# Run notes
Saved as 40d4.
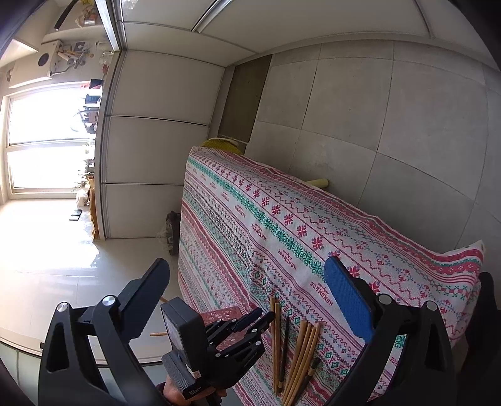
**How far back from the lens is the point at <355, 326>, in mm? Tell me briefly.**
I'd estimate 64 millimetres.

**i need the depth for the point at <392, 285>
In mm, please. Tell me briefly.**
About 130 millimetres.

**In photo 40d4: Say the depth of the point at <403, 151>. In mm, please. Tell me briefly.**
I'd estimate 336 millimetres.

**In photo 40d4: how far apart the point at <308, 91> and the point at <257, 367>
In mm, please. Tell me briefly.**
That's roughly 826 millimetres.

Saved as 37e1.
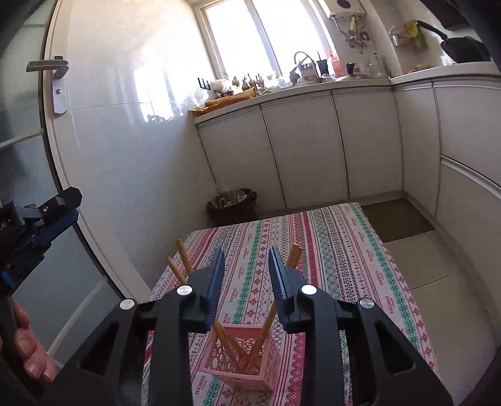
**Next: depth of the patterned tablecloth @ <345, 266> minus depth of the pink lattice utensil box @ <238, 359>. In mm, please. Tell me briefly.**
Looks like 167 millimetres.

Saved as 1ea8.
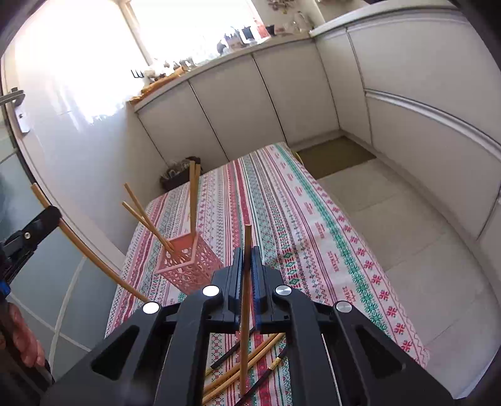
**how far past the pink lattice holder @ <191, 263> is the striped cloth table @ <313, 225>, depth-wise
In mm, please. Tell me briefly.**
That's about 91 millimetres.

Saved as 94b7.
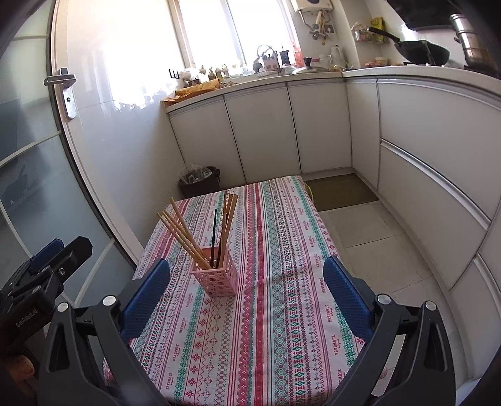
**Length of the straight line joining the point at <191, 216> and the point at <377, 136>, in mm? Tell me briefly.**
They're about 998 millimetres apart.

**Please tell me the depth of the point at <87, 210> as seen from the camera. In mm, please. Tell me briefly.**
The point at <87, 210> sits about 406 millimetres away.

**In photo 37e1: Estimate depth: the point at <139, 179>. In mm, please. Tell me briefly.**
It's 622 millimetres away.

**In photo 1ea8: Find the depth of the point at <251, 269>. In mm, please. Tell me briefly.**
Depth: 100 millimetres.

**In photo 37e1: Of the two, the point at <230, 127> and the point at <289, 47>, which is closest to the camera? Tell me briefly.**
It looks like the point at <230, 127> is nearer.

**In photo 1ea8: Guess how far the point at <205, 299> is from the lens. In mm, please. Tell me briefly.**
Depth: 70 millimetres.

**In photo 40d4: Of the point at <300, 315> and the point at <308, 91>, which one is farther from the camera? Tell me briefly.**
The point at <308, 91> is more distant.

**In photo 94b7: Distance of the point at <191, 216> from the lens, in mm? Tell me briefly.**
Close to 735 millimetres.

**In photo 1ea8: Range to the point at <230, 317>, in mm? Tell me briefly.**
Approximately 64 millimetres.

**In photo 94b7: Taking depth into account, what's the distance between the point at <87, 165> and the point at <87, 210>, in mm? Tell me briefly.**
Estimated: 127 millimetres.

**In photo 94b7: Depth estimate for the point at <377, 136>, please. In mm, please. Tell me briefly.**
About 797 millimetres from the camera.

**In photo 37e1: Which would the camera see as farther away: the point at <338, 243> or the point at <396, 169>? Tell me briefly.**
The point at <396, 169>.

